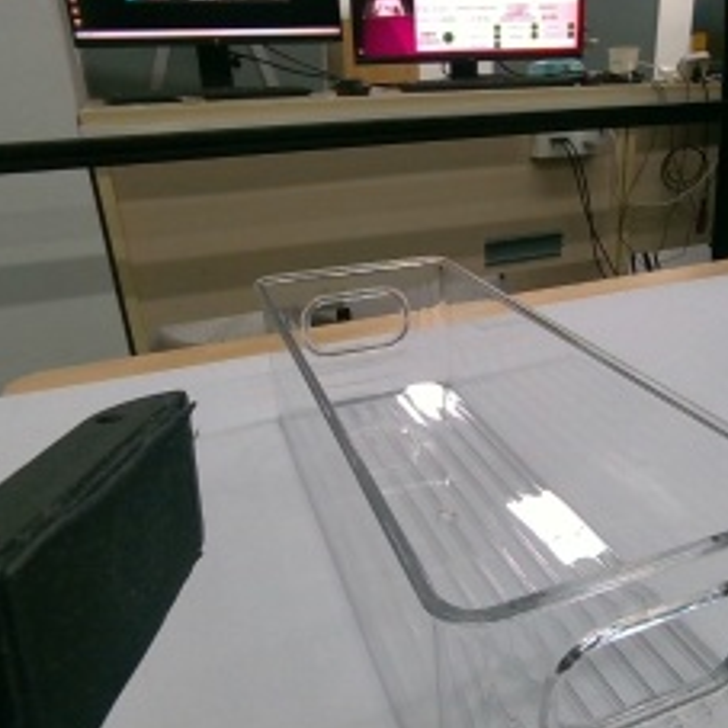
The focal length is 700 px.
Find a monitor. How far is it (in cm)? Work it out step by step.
Location: (457, 30)
Opposite edges: (354, 35), (582, 35)
Span in pixels = 582 - 354 = 228 px
Actual span ≈ 62.4 cm
Distance from the camera = focal length * actual span / span in pixels = 700 * 62.4 / 228 = 191.6 cm
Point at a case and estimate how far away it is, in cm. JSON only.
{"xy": [572, 530], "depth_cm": 26.9}
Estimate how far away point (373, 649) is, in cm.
20.7
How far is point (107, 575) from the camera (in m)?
0.070
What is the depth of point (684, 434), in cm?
20.1
